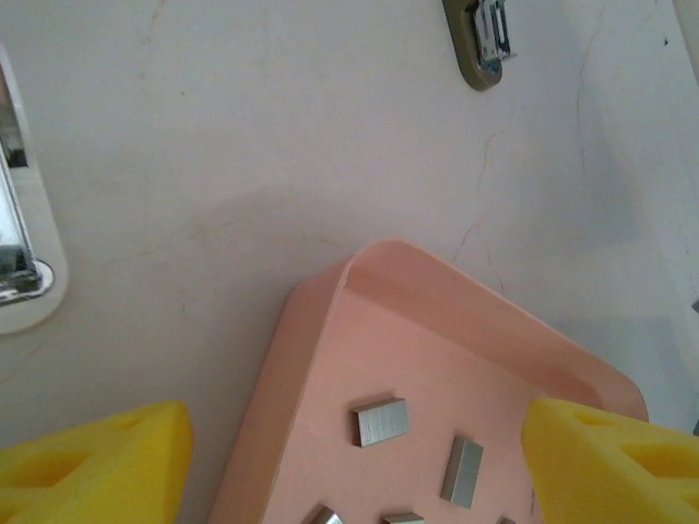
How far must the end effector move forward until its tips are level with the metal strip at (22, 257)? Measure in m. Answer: Something like 0.020 meters.
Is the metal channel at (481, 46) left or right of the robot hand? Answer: The answer is right.
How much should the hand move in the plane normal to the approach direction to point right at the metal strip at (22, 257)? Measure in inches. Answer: It's 3.1 inches left and 1.2 inches up.
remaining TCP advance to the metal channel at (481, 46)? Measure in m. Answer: 0.178 meters or so.
